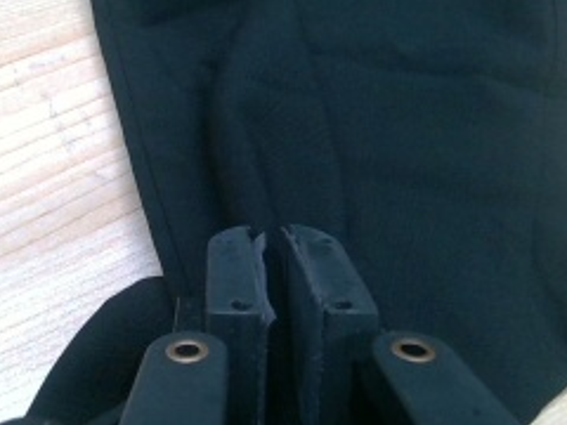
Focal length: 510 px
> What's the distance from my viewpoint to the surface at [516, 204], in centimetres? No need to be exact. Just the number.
16
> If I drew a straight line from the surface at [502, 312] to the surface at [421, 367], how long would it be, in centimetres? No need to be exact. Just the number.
7
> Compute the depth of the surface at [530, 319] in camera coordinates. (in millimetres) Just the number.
129
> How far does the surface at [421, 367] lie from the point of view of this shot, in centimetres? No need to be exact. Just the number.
7
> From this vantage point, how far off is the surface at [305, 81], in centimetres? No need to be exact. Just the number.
18
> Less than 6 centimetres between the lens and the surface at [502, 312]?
Nope
